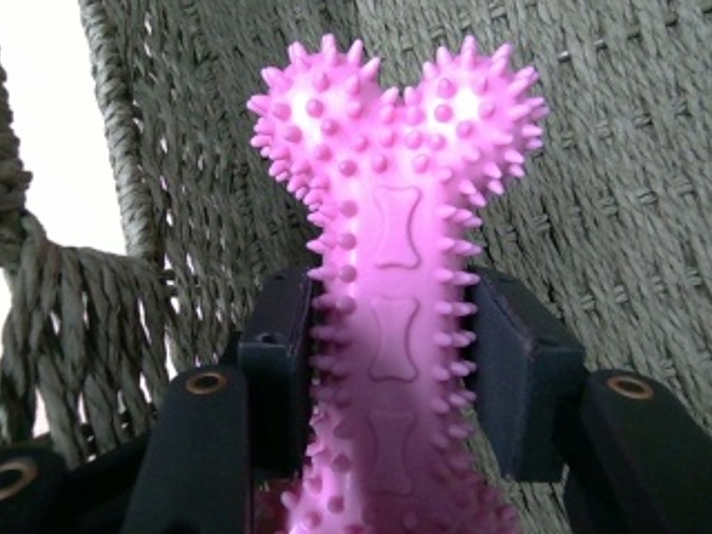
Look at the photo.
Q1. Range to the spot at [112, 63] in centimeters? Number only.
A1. 10.9

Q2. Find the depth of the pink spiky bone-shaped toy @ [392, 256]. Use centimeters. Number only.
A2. 7.5

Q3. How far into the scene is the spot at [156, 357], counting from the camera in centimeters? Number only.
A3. 8.1

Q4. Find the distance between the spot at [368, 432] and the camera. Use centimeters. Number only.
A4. 7.4

